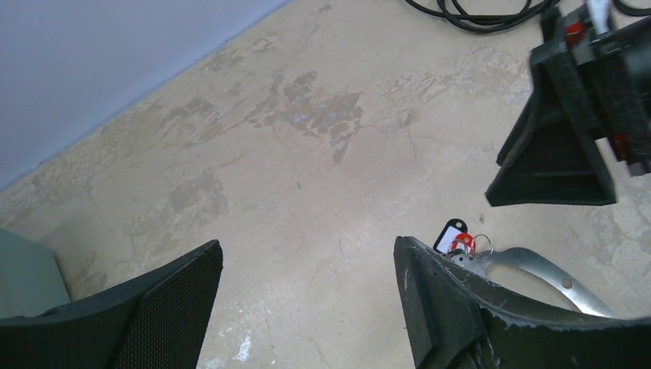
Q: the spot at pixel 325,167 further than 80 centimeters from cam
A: No.
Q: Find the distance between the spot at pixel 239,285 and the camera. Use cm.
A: 37.1 centimeters.
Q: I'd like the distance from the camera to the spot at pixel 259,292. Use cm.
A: 36.3 centimeters.
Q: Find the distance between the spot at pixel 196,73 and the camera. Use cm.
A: 56.2 centimeters.
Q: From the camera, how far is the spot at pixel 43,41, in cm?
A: 46.6 centimeters.
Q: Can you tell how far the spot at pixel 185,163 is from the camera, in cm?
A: 47.4 centimeters.
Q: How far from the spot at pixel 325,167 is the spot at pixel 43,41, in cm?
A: 44.5 centimeters.
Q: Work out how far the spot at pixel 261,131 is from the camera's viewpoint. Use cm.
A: 47.0 centimeters.
